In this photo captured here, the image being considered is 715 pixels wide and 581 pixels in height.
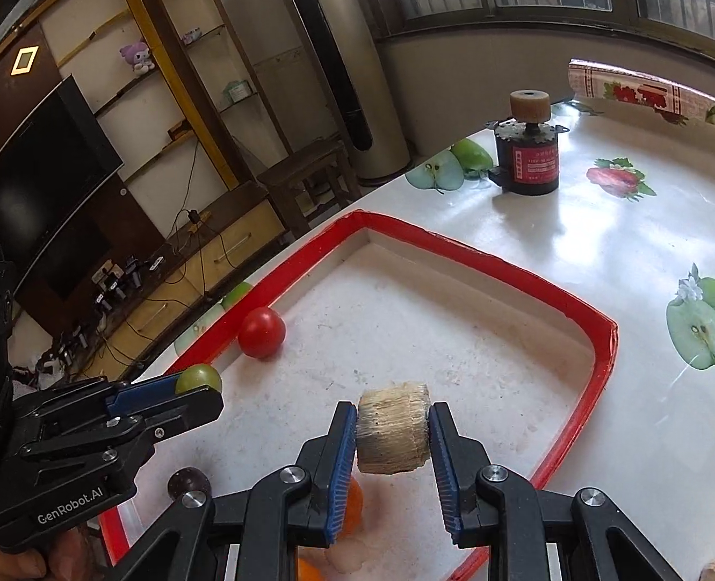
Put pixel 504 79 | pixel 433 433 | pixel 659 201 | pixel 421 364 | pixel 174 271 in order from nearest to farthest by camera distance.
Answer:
1. pixel 433 433
2. pixel 421 364
3. pixel 659 201
4. pixel 504 79
5. pixel 174 271

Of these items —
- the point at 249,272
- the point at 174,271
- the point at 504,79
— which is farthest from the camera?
the point at 249,272

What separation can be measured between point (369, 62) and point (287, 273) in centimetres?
177.1

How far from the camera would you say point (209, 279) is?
1.607 m

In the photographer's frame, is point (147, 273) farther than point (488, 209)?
Yes

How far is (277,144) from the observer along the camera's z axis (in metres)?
1.820

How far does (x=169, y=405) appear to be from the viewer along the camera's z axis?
130 millimetres

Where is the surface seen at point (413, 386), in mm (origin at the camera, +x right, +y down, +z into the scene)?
(21, 37, 123)

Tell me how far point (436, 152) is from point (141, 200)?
1815mm

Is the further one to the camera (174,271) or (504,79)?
(174,271)

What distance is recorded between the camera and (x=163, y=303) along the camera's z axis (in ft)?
4.950

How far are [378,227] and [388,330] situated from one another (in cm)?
8.6

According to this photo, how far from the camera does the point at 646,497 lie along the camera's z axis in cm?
8.4

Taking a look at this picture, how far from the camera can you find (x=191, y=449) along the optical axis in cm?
18.4

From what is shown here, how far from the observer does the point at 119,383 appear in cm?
14.9

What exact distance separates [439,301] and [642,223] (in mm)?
191

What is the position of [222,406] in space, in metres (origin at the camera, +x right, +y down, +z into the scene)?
(-0.070, 0.056, 0.150)

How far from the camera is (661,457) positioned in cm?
9.3

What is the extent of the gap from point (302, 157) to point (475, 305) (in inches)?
57.89

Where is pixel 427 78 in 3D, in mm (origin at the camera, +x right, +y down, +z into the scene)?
(346, -1182, 1522)

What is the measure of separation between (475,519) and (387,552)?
0.086 m

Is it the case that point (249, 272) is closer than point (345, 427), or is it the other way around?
point (345, 427)

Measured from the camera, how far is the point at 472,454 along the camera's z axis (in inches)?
3.26
